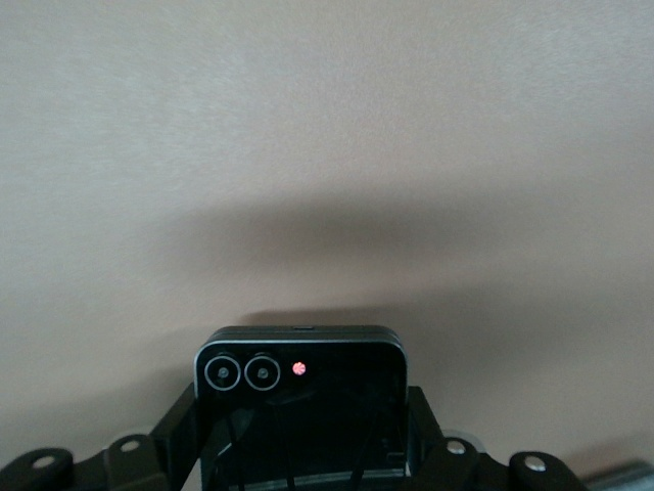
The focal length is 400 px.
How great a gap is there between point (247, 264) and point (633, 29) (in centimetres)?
18.9

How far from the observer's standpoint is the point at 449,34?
0.156 m

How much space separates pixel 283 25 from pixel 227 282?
0.346 ft

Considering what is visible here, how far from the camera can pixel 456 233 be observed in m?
0.174

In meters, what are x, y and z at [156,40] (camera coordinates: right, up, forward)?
(-0.065, 0.078, 0.146)

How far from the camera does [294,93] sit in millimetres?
157

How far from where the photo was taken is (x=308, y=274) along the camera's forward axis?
173 millimetres

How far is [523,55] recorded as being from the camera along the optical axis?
0.161 m

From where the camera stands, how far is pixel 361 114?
0.162 meters

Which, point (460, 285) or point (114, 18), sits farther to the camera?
point (460, 285)

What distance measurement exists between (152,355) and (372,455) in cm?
10.2

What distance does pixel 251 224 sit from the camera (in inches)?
6.45

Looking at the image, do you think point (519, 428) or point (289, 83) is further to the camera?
point (519, 428)

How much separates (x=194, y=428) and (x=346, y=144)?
121 mm

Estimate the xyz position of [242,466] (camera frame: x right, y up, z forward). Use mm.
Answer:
(-31, -76, 139)

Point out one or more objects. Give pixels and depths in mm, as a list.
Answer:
- small squarish black phone (300, 408): 139 mm

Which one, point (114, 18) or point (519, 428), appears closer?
point (114, 18)

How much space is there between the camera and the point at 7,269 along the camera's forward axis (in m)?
0.159
